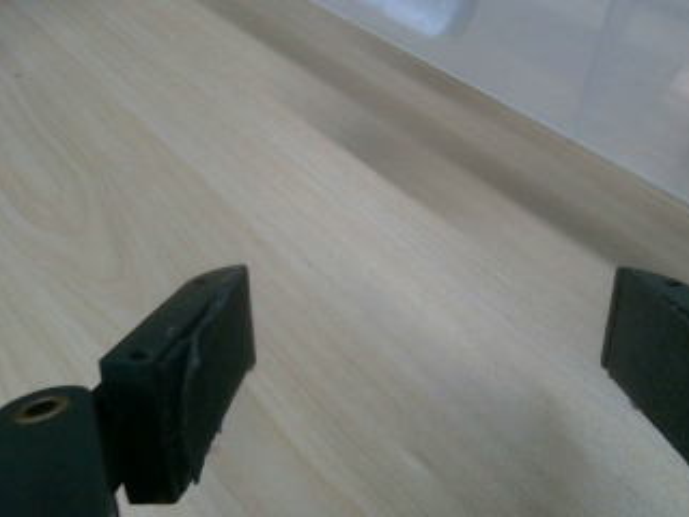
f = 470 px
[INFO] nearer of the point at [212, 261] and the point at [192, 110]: the point at [212, 261]
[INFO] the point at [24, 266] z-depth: 18 centimetres
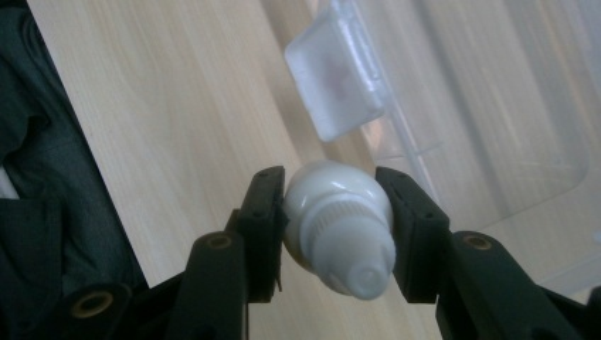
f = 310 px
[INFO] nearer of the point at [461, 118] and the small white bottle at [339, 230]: the small white bottle at [339, 230]
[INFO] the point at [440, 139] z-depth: 26 centimetres
